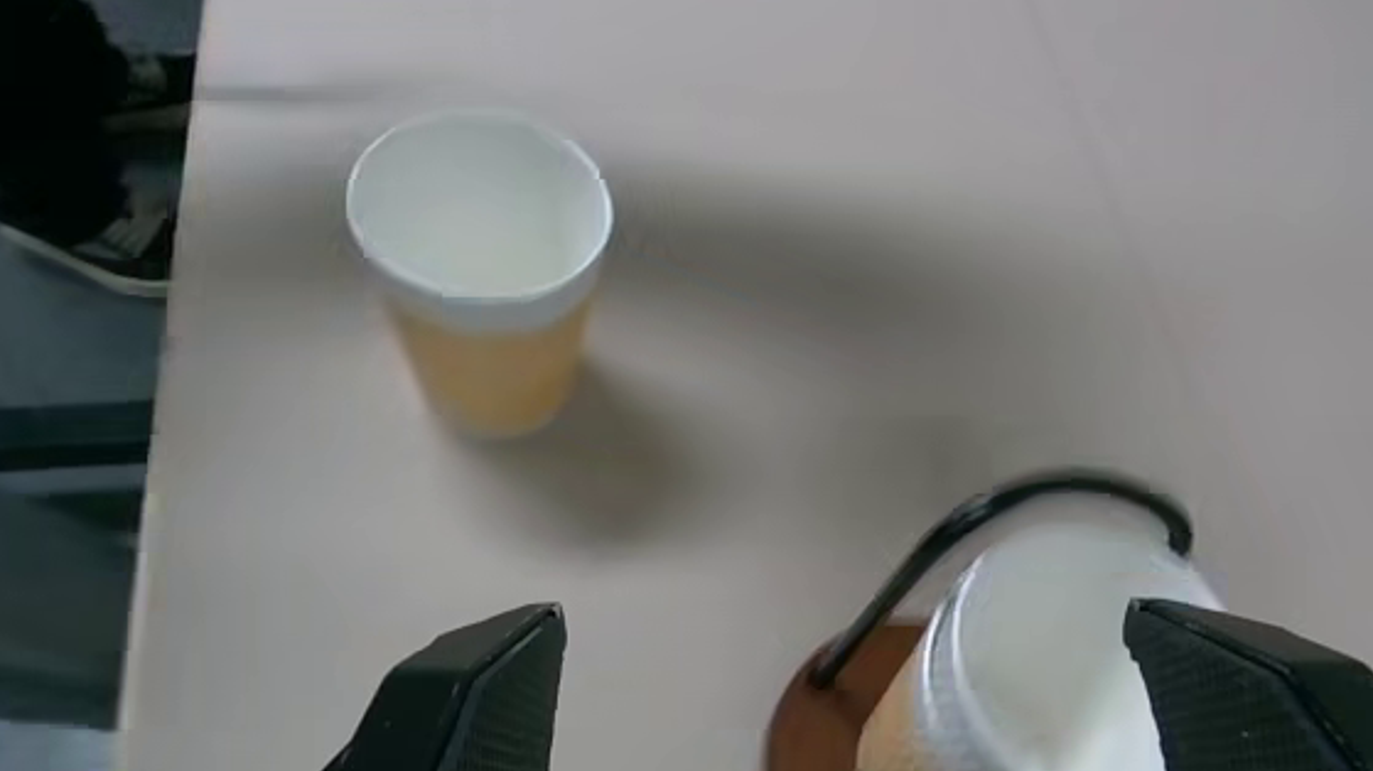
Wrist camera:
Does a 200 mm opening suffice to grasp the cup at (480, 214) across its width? Yep.
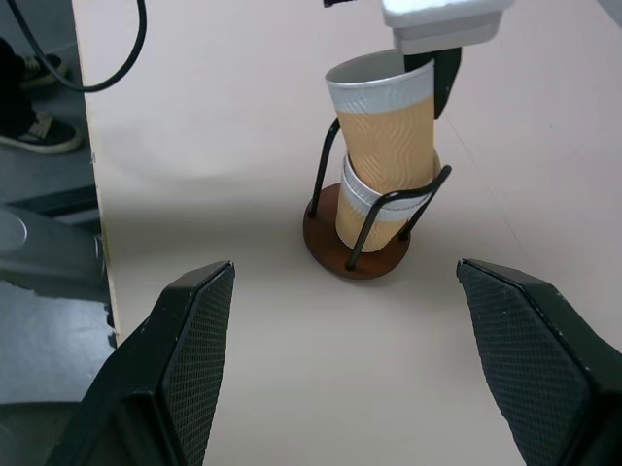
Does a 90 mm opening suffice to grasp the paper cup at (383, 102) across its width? Yep.
